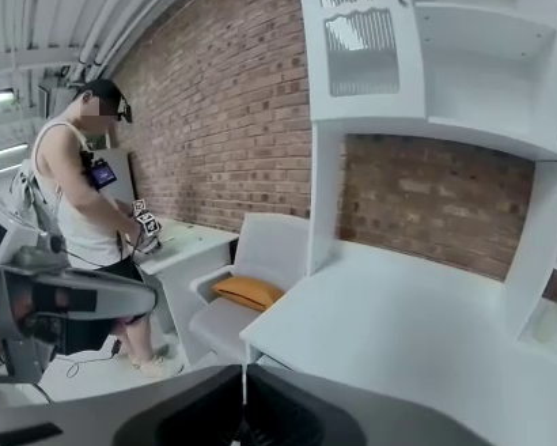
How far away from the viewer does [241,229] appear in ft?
4.143

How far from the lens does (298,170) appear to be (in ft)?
3.231

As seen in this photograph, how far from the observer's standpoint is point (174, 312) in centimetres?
89.3

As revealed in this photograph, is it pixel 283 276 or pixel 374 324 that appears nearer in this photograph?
pixel 374 324

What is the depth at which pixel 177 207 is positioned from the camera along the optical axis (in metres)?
1.616

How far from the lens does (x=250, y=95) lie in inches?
39.90

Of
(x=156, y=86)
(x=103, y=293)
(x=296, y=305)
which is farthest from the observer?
(x=156, y=86)

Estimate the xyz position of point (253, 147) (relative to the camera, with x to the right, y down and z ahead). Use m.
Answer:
(-0.124, -0.401, 1.084)

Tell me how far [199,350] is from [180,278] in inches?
21.43

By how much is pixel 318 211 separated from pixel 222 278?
71.0 centimetres

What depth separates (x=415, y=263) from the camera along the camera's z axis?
2.303ft

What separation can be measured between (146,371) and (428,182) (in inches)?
67.18

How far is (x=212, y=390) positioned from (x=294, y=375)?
40 millimetres

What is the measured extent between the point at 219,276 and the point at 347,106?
0.969 metres

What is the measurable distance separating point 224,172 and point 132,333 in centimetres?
107.7

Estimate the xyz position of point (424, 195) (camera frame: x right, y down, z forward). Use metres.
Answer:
(0.547, -0.120, 0.726)

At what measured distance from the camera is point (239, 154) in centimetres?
113.9

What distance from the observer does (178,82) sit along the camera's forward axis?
1.251m

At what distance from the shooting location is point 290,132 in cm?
96.1

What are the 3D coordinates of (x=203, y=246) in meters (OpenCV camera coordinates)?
(-0.402, 0.120, 1.049)

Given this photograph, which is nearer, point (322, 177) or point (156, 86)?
point (322, 177)

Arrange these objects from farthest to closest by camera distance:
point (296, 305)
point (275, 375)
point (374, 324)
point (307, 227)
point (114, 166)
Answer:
1. point (114, 166)
2. point (307, 227)
3. point (296, 305)
4. point (374, 324)
5. point (275, 375)

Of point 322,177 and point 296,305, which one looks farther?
point 322,177
